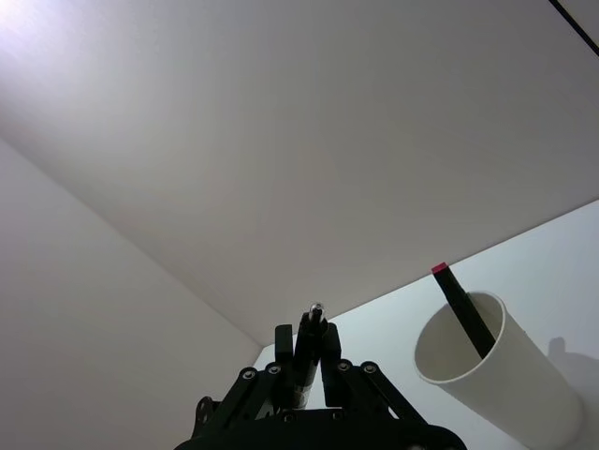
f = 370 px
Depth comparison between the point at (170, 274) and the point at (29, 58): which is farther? point at (170, 274)
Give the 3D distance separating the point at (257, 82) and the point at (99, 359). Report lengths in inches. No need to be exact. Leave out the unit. 25
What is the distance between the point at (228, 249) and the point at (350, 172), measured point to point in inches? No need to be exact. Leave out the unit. 13
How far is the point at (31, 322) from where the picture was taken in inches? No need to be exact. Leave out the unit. 27
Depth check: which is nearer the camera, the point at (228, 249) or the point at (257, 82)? point at (257, 82)
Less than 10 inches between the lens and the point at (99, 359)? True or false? False
